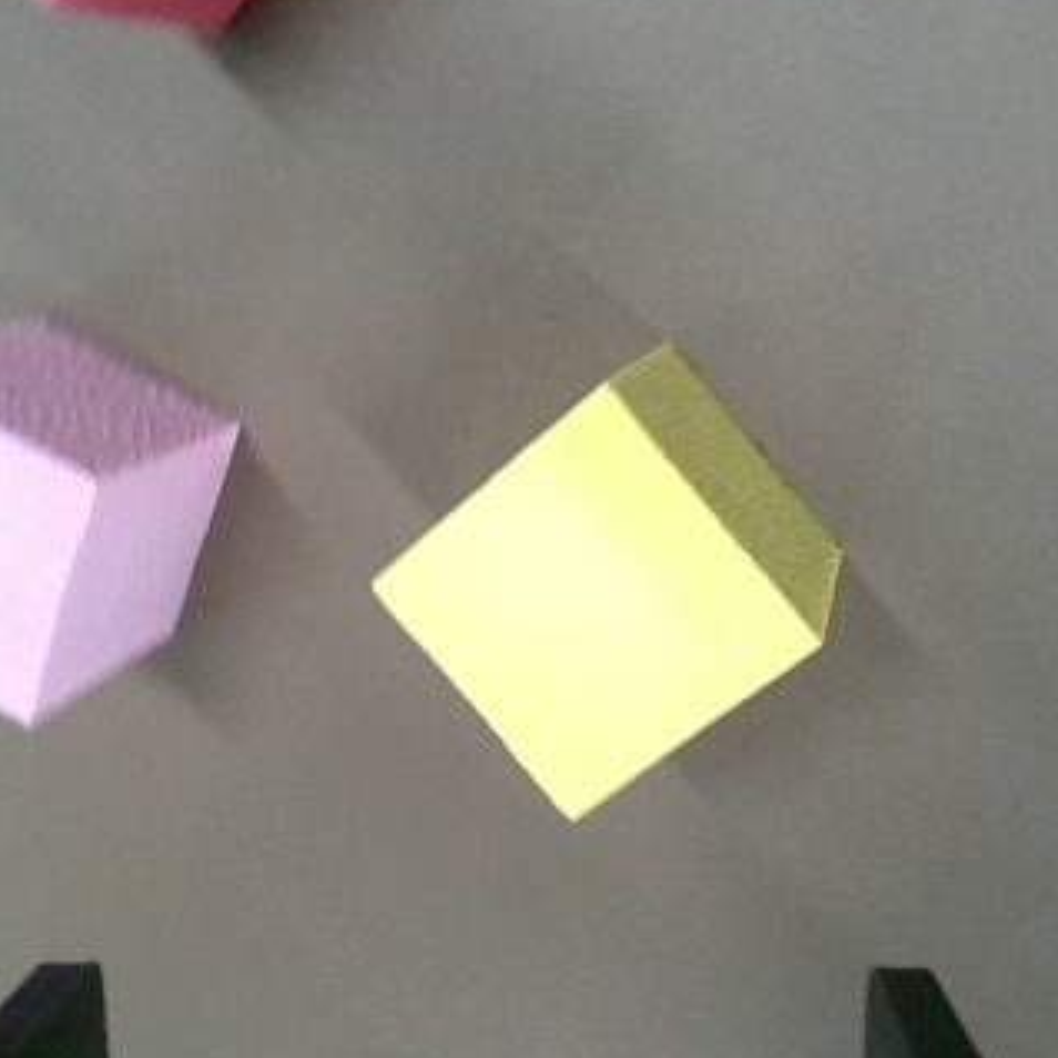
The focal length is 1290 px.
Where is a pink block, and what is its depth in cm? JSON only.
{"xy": [28, 487], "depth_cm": 26.4}
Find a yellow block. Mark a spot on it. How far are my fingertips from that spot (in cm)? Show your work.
Where the fingertips would meet: at (485, 1040), depth: about 16.4 cm
Yellow block: at (633, 573), depth: about 23.3 cm
Ahead = object depth - fingertip depth = 23.3 - 16.4 = 6.9 cm
Right of the fingertips: about 2.3 cm
Down from the fingertips: about -5.9 cm
Distance = sqrt(ahead^2 + right^2 + down^2) = sqrt(6.9^2 + 2.3^2 + (-5.9)^2) = 9.4 cm
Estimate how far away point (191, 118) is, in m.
0.295
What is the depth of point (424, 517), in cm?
30.8
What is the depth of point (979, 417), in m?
0.267
